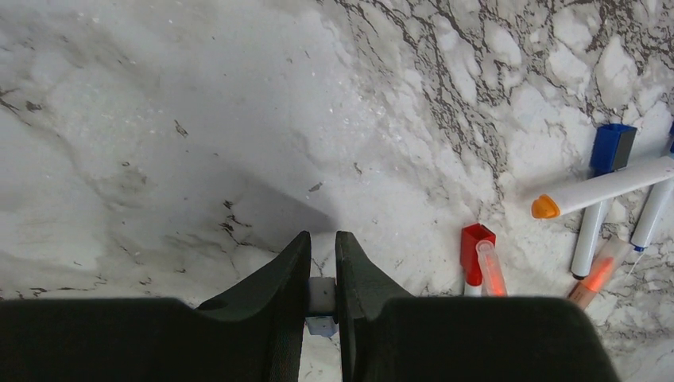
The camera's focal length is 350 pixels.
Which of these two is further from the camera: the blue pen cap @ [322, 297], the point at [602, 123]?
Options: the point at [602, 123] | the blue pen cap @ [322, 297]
the point at [602, 123]
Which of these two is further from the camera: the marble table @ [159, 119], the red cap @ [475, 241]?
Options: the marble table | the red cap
the red cap
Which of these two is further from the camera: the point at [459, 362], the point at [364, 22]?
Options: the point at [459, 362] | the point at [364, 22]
the point at [364, 22]
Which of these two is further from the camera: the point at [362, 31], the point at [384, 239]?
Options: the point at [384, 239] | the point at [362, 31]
the point at [384, 239]
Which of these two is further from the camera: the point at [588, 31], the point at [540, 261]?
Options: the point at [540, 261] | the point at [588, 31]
the point at [540, 261]
